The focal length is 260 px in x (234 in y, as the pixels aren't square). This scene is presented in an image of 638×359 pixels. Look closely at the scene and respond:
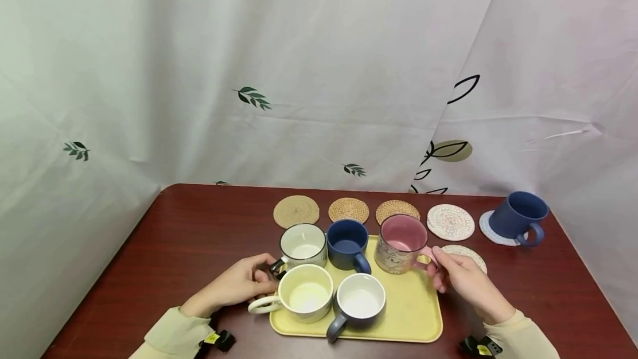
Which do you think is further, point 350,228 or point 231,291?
point 350,228

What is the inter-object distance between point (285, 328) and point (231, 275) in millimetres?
140

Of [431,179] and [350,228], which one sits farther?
[431,179]

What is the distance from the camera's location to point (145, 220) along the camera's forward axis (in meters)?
0.660

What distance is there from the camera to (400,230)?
1.536ft

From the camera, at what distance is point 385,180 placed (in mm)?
654

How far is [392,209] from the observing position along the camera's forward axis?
636 millimetres

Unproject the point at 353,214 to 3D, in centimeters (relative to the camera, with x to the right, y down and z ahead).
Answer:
(8.3, 9.4, 62.8)

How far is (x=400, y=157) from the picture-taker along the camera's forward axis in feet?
1.930

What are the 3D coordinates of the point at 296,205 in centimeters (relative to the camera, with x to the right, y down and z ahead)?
(-5.3, 7.1, 65.2)

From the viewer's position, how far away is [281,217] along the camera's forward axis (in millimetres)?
630

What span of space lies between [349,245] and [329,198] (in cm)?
16.8

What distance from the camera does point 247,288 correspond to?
46.1 centimetres

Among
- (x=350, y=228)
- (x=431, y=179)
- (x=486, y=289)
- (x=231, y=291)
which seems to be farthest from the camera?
(x=431, y=179)

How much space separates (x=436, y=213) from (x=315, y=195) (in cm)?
30.8

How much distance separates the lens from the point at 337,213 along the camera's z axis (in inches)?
25.06

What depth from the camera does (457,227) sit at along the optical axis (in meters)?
0.580

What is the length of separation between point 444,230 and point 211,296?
488mm

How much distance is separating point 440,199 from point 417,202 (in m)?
0.065

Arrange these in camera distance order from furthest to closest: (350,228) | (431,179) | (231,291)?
(431,179) > (350,228) > (231,291)

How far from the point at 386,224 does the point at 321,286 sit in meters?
0.187

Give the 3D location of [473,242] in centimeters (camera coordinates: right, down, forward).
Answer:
(34.6, 15.8, 55.7)
